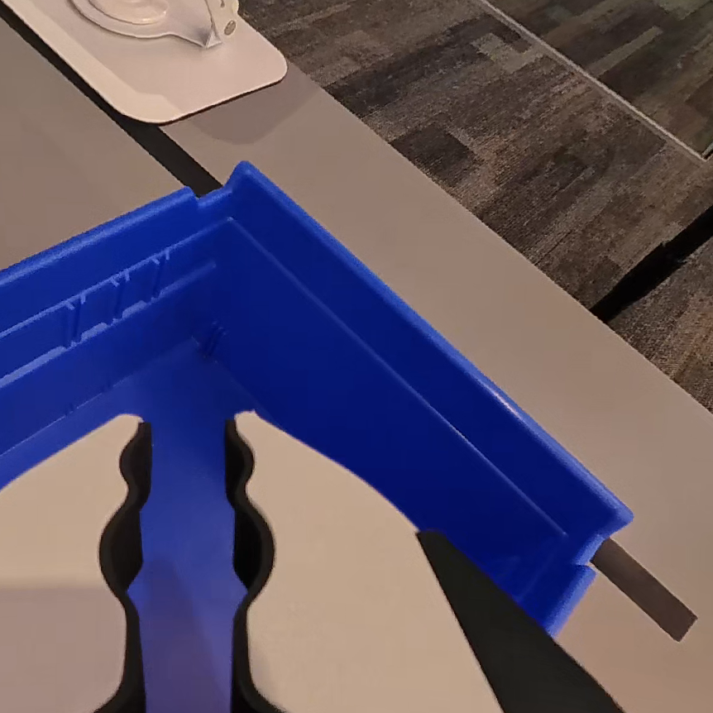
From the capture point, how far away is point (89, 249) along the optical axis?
0.238m

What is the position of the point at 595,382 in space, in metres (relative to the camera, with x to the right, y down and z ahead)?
(0.146, 0.022, 0.485)

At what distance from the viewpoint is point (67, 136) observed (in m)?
0.413

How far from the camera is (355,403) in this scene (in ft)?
1.034

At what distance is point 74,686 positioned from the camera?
0.207 feet

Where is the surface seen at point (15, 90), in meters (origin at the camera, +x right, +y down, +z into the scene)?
(-0.221, -0.170, 0.417)

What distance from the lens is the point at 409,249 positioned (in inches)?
19.21

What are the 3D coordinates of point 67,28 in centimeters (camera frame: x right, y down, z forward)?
(-20.6, -22.8, 47.0)

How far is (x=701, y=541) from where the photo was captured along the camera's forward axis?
1.438ft

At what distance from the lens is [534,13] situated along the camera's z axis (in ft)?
9.383

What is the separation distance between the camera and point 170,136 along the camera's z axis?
45.5cm

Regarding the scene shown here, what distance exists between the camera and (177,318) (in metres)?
0.328
